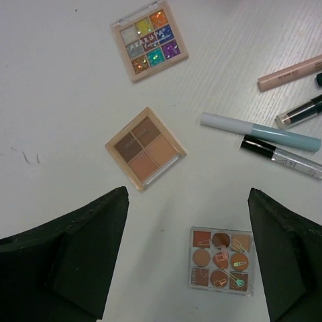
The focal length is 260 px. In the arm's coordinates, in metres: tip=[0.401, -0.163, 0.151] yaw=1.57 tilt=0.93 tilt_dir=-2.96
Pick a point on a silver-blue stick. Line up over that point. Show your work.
Silver-blue stick: pixel (261, 130)
Going straight down, the gripper lands at: (222, 183)
Error right in the image: about 0.042 m
Error up in the image: about 0.054 m
Image right, in the arm's axes = (cos(yaw), sin(yaw)) = (cos(1.57), sin(1.57)) = (0.001, 1.000)
Image up, in the arm's axes = (-sin(yaw), cos(yaw)) = (-1.000, 0.001)
Move = error right * image right + error up * image up = 0.042 * (0.001, 1.000) + 0.054 * (-1.000, 0.001) = (-0.054, 0.042) m
Target = tip + move = (0.401, -0.163) + (-0.054, 0.042) = (0.347, -0.121) m
Length of the move = sqrt((-0.054)^2 + 0.042^2) = 0.068 m
Lined up to begin with (within 0.02 m)? 0.068 >= 0.02, so no
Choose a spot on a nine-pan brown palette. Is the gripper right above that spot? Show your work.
Nine-pan brown palette: pixel (221, 260)
Going straight down, the gripper lands at: (222, 183)
Error right in the image: about -0.002 m
Error up in the image: about -0.081 m
Image right, in the arm's axes = (cos(yaw), sin(yaw)) = (cos(1.57), sin(1.57)) = (0.001, 1.000)
Image up, in the arm's axes = (-sin(yaw), cos(yaw)) = (-1.000, 0.001)
Move = error right * image right + error up * image up = -0.002 * (0.001, 1.000) + (-0.081) * (-1.000, 0.001) = (0.081, -0.002) m
Target = tip + move = (0.401, -0.163) + (0.081, -0.002) = (0.482, -0.165) m
Length of the move = sqrt(0.081^2 + (-0.002)^2) = 0.081 m
Lined up (within 0.02 m)? 0.081 >= 0.02, so no
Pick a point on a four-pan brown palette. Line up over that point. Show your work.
Four-pan brown palette: pixel (145, 148)
Going straight down, the gripper lands at: (222, 183)
Error right in the image: about -0.084 m
Error up in the image: about 0.039 m
Image right, in the arm's axes = (cos(yaw), sin(yaw)) = (cos(1.57), sin(1.57)) = (0.001, 1.000)
Image up, in the arm's axes = (-sin(yaw), cos(yaw)) = (-1.000, 0.001)
Move = error right * image right + error up * image up = -0.084 * (0.001, 1.000) + 0.039 * (-1.000, 0.001) = (-0.039, -0.084) m
Target = tip + move = (0.401, -0.163) + (-0.039, -0.084) = (0.362, -0.247) m
Length of the move = sqrt((-0.039)^2 + (-0.084)^2) = 0.093 m
Lined up to begin with (within 0.02 m)? 0.093 >= 0.02, so no
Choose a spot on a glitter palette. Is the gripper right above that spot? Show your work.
Glitter palette: pixel (150, 40)
Going straight down, the gripper lands at: (222, 183)
Error right in the image: about -0.078 m
Error up in the image: about 0.161 m
Image right, in the arm's axes = (cos(yaw), sin(yaw)) = (cos(1.57), sin(1.57)) = (0.001, 1.000)
Image up, in the arm's axes = (-sin(yaw), cos(yaw)) = (-1.000, 0.001)
Move = error right * image right + error up * image up = -0.078 * (0.001, 1.000) + 0.161 * (-1.000, 0.001) = (-0.161, -0.078) m
Target = tip + move = (0.401, -0.163) + (-0.161, -0.078) = (0.240, -0.241) m
Length of the move = sqrt((-0.161)^2 + (-0.078)^2) = 0.179 m
Lined up (within 0.02 m)? 0.179 >= 0.02, so no
